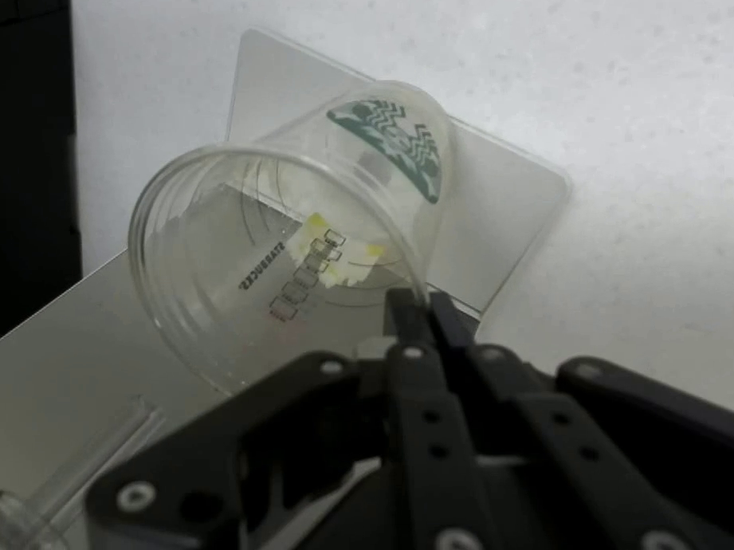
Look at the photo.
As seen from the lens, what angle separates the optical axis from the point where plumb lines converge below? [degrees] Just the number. 41
